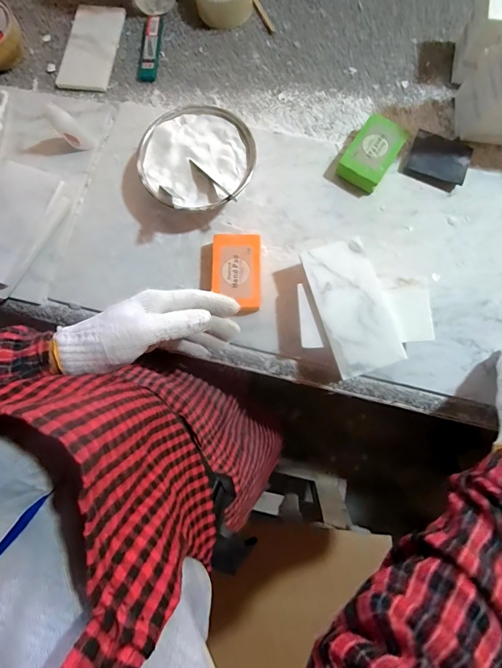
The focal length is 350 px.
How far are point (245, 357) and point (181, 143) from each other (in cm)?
28.5

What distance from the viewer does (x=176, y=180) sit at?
425 millimetres

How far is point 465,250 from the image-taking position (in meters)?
0.434

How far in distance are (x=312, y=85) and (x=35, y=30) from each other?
46.0cm

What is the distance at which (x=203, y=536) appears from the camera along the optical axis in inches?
14.21

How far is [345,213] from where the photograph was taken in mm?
446

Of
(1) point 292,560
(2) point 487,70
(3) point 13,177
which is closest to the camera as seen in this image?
(2) point 487,70

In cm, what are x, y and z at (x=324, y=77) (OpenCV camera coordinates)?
(11.1, -39.2, 46.6)

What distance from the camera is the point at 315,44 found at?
18.55 inches

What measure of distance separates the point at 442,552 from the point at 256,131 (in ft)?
1.649

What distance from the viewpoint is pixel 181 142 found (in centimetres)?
41.7

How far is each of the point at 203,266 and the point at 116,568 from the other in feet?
1.082

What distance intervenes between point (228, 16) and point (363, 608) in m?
0.715

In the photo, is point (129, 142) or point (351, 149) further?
point (129, 142)

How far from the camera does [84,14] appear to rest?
48.9cm

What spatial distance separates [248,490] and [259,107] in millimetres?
533

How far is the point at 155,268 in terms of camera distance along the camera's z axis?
0.459 metres

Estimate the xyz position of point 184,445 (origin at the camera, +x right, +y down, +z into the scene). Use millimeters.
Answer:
(-62, 99, 362)

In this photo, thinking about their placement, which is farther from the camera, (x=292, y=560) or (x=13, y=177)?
(x=292, y=560)

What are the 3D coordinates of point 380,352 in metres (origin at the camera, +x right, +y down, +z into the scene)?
(0.141, 0.014, 0.384)

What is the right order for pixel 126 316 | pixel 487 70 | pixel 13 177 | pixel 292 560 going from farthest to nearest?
1. pixel 292 560
2. pixel 13 177
3. pixel 487 70
4. pixel 126 316

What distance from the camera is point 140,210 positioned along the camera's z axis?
1.504ft

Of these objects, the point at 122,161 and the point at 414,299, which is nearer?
the point at 414,299
